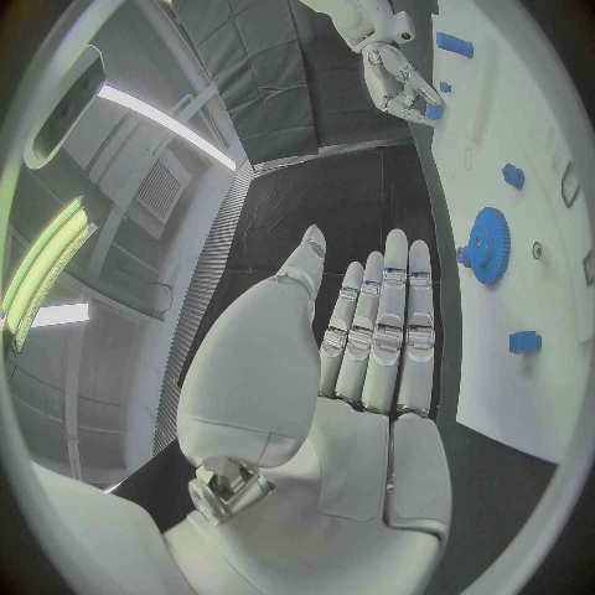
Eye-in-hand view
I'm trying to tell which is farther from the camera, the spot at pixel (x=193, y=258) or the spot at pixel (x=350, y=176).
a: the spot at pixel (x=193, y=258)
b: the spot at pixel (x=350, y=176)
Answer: a: the spot at pixel (x=193, y=258)
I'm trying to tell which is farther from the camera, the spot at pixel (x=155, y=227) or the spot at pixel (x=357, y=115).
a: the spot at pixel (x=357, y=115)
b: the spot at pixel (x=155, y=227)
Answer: b: the spot at pixel (x=155, y=227)
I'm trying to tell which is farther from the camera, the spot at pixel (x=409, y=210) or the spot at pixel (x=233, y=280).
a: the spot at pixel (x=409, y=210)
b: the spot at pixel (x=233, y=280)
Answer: b: the spot at pixel (x=233, y=280)
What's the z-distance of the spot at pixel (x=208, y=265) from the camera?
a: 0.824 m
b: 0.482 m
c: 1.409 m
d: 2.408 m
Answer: c: 1.409 m
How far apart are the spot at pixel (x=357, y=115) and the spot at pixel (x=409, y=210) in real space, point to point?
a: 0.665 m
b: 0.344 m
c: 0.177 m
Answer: a: 0.665 m
